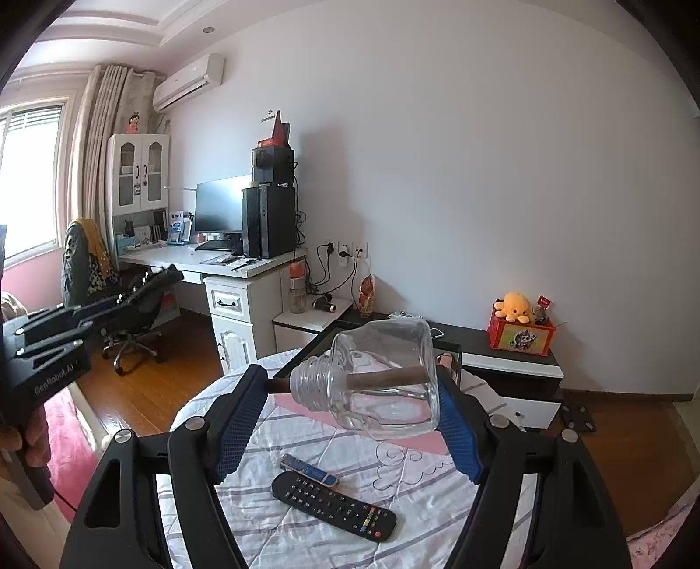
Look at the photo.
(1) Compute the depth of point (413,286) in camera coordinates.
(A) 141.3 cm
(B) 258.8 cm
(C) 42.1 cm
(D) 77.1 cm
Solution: (A)
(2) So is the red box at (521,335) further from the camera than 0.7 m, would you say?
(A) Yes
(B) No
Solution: (A)
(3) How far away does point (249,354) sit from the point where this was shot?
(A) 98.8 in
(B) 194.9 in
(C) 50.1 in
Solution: (C)
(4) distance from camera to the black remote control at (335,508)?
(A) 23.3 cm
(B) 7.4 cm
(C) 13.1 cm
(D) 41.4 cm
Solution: (A)
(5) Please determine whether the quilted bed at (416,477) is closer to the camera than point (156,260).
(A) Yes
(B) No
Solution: (A)
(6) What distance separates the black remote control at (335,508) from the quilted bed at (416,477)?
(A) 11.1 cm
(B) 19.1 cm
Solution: (A)
